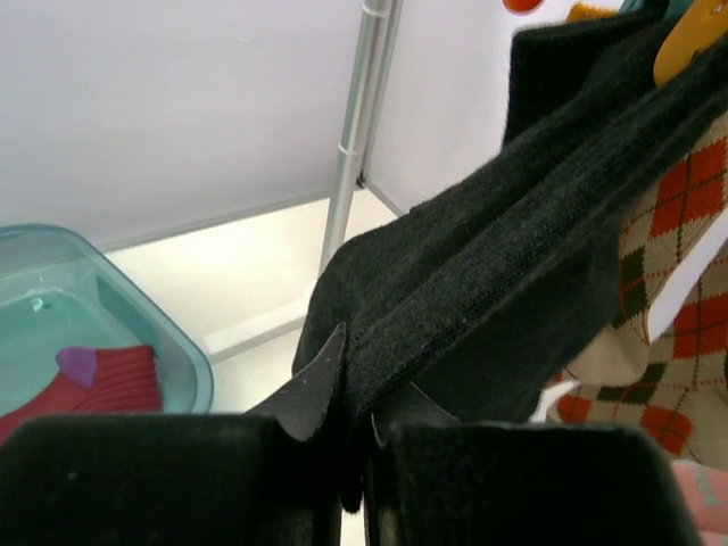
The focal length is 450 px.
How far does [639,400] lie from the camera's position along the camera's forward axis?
29.1cm

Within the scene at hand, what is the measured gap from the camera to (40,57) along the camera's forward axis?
1.634ft

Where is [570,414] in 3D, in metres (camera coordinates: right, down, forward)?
(0.153, 0.102, 0.327)

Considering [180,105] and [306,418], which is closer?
[306,418]

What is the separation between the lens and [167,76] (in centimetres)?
58.7

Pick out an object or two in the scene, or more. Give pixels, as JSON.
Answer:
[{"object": "ribbed black sock", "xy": [478, 262]}]

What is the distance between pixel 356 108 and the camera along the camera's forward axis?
0.400 m

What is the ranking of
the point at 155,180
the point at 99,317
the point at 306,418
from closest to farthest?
the point at 306,418, the point at 99,317, the point at 155,180

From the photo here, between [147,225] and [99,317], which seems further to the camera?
[147,225]

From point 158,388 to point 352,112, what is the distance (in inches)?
13.75

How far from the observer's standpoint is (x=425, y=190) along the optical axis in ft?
2.525

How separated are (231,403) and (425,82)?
54.9cm

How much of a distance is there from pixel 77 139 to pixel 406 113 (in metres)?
0.490

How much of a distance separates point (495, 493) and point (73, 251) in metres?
0.605

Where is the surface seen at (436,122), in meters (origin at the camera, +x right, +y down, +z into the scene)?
(0.115, -0.245, 0.706)

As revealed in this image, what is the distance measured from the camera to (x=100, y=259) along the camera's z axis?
0.506m

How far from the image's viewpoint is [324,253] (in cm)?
53.7

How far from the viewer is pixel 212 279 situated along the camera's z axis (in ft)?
2.034
